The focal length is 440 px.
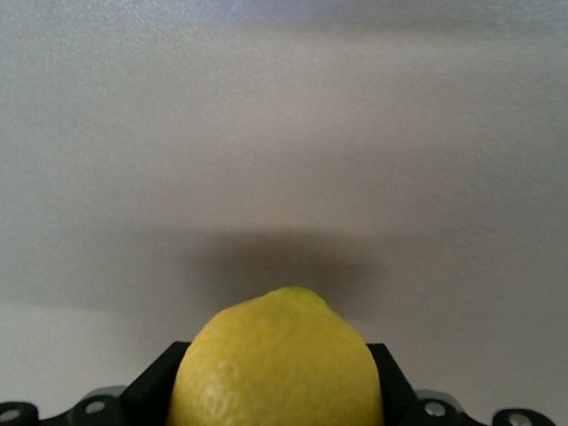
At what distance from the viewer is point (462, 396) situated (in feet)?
0.64

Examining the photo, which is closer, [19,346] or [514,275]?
[514,275]

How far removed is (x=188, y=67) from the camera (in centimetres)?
13.5

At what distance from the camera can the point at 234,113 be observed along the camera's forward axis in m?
0.14

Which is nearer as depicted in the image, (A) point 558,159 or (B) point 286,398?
(B) point 286,398

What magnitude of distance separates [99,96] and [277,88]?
0.190 feet

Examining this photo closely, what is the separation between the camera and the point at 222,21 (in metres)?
0.13

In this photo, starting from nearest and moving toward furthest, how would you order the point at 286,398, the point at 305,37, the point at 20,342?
1. the point at 286,398
2. the point at 305,37
3. the point at 20,342

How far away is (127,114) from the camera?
0.475ft

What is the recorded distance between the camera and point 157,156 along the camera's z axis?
0.15 meters

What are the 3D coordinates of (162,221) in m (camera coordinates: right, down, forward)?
(-0.045, 0.003, 0.164)

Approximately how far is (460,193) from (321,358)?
7.5cm

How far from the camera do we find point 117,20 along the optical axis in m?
0.13

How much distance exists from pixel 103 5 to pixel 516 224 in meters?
0.15

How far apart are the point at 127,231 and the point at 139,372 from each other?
0.08 m

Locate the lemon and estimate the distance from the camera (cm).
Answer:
[275, 388], 10.5 cm

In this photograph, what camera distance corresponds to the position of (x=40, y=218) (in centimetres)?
17.0

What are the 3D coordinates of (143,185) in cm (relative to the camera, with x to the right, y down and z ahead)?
(-5.0, -1.0, 15.7)
